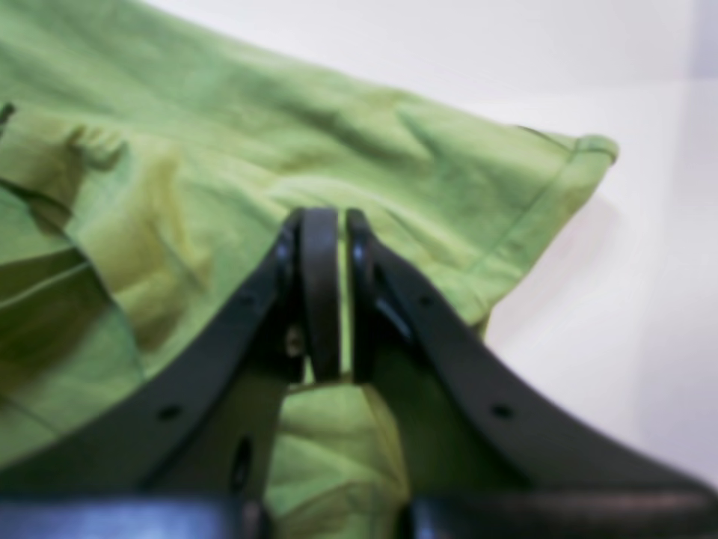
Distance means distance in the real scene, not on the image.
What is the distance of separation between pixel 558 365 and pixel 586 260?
0.045 meters

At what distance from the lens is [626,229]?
0.591 feet

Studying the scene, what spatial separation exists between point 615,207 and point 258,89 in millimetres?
157

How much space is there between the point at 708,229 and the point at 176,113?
0.231 meters

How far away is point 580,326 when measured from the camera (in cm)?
16.9

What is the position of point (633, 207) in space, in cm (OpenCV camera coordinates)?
(11.8, -2.7, 18.3)

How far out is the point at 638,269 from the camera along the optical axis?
0.177 metres

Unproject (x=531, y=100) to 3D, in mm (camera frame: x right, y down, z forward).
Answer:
(75, -74, 184)

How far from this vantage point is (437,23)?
0.183 metres

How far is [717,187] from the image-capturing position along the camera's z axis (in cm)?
19.2

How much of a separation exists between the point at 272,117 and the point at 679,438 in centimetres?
20.3

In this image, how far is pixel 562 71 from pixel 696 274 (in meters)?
0.106

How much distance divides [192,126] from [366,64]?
0.252 feet

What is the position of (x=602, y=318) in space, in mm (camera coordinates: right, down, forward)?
(98, 20, 171)

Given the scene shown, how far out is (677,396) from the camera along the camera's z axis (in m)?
0.170

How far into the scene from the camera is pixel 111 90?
15.7 centimetres

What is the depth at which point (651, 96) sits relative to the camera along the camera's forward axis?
0.195 metres

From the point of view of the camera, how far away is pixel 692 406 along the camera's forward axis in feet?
0.559
